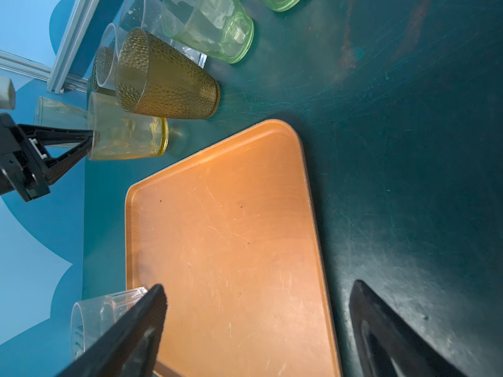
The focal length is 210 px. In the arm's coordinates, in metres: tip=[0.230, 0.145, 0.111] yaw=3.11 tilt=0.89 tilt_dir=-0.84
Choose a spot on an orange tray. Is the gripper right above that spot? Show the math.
Orange tray: at (223, 240)
Spot straight below the gripper: (331, 252)
Offset right in the image ≈ -0.124 m
Offset up in the image ≈ -0.003 m
Image right, in the arm's axes = (cos(yaw), sin(yaw)) = (cos(3.11), sin(3.11)) = (-1.000, 0.032)
Image up, in the arm's axes = (-sin(yaw), cos(yaw)) = (-0.032, -1.000)
Move = offset right · image right + offset up · image up = -0.124 · (-1.000, 0.032) + (-0.003) · (-0.032, -1.000) = (0.124, -0.001) m
New position = tip + move = (0.230, 0.145) + (0.124, -0.001) = (0.354, 0.144) m
Distance to move = √(0.124² + (-0.001)²) = 0.124 m
Lined up (within 0.02 m)? 0.124 ≥ 0.02, so no
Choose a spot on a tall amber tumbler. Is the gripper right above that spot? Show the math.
Tall amber tumbler: at (164, 87)
Spot straight below the gripper: (331, 252)
Offset right in the image ≈ -0.125 m
Offset up in the image ≈ 0.142 m
Image right, in the arm's axes = (cos(yaw), sin(yaw)) = (cos(3.11), sin(3.11)) = (-1.000, 0.032)
Image up, in the arm's axes = (-sin(yaw), cos(yaw)) = (-0.032, -1.000)
Move = offset right · image right + offset up · image up = -0.125 · (-1.000, 0.032) + 0.142 · (-0.032, -1.000) = (0.120, -0.146) m
New position = tip + move = (0.230, 0.145) + (0.120, -0.146) = (0.350, -0.001) m
Distance to move = √(0.120² + (-0.146)²) = 0.189 m
Lined up (within 0.02 m)? 0.189 ≥ 0.02, so no
